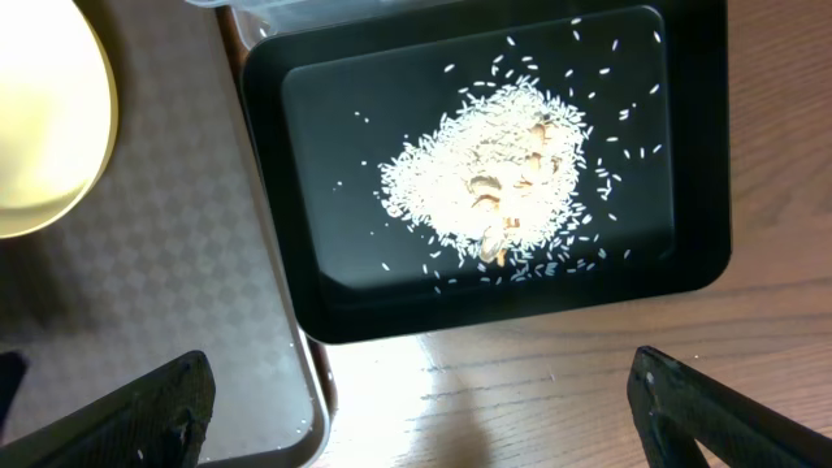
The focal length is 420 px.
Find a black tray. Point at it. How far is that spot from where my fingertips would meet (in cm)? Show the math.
Where the fingertips would meet: at (411, 387), depth ≈ 9.5 cm
Black tray: at (362, 66), depth ≈ 27.3 cm
Ahead = object depth - fingertip depth = 27.3 - 9.5 = 17.8 cm
Right of the fingertips ≈ -3.2 cm
Down from the fingertips ≈ -14.2 cm
Total distance = √(ahead² + right² + down²) = √(17.8² + (-3.2)² + (-14.2)²) = 23.0 cm
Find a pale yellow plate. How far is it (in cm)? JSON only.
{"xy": [59, 103], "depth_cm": 27.8}
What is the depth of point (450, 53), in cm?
27.1
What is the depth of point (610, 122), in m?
0.278
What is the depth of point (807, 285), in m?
0.303
